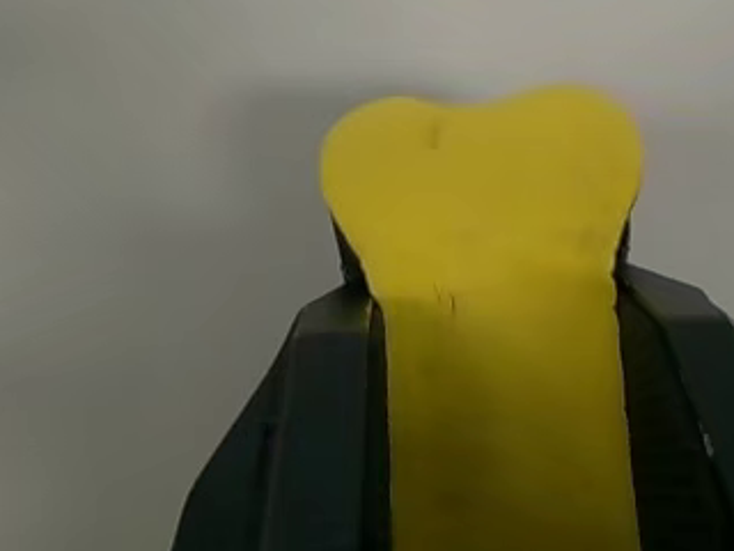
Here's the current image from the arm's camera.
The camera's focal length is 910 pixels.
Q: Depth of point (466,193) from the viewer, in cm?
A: 9.2
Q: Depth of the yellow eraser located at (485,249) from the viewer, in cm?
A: 8.9
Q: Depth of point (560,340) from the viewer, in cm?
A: 8.6
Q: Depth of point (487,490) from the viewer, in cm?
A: 8.1
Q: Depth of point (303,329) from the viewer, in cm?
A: 8.0
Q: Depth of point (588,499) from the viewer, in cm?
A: 8.0
